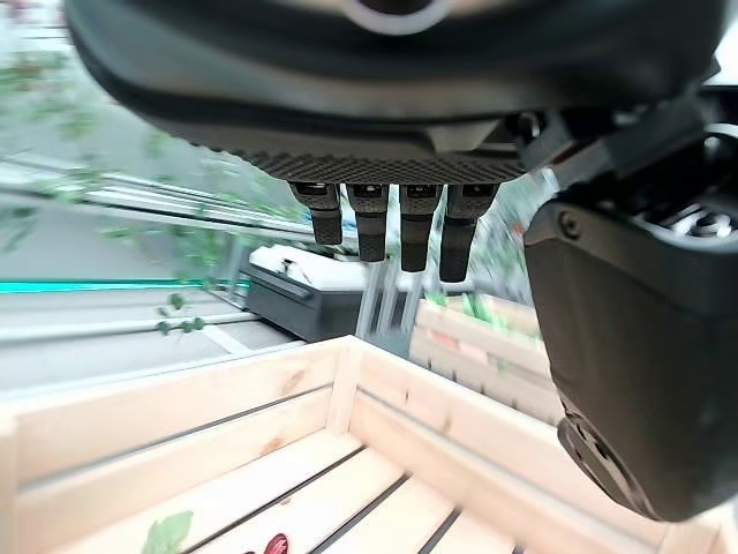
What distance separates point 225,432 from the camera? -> 14.9 inches
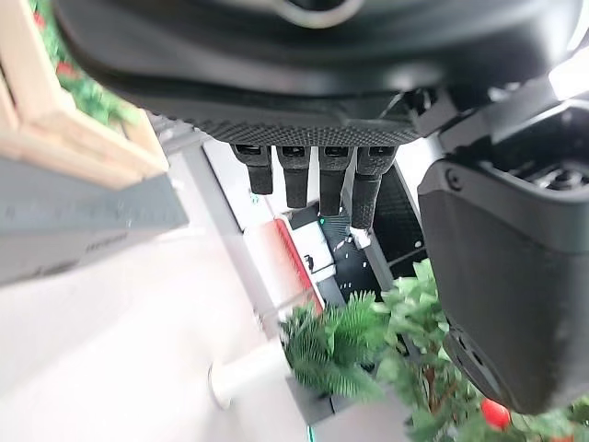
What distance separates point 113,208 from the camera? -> 25.1 inches
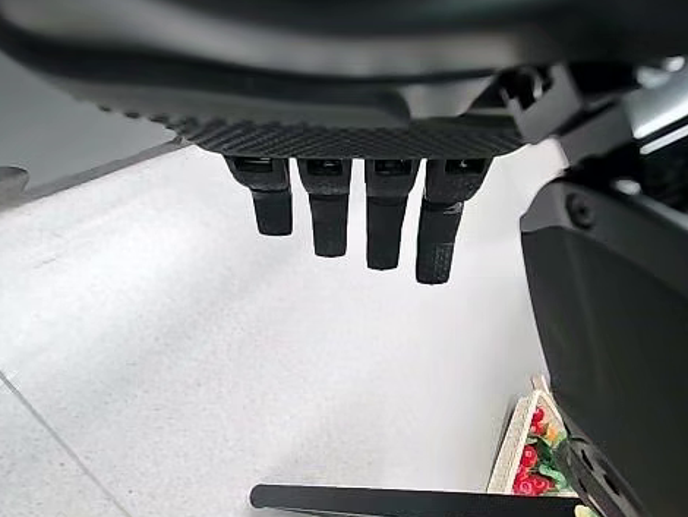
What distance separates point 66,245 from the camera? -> 21.2 inches
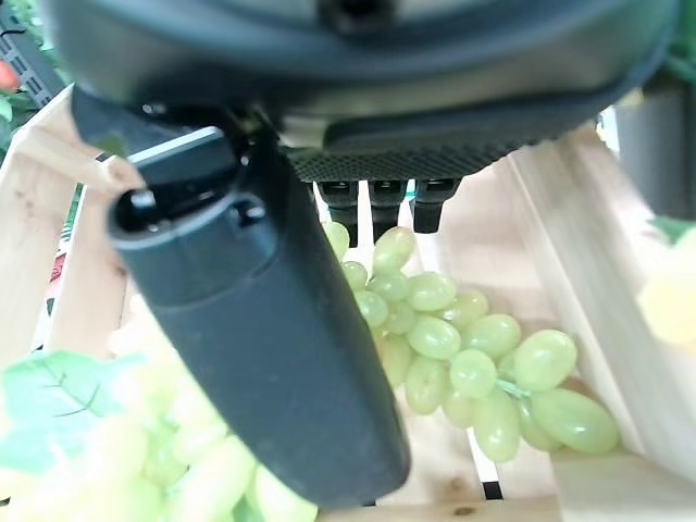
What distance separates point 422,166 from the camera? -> 3.2 inches
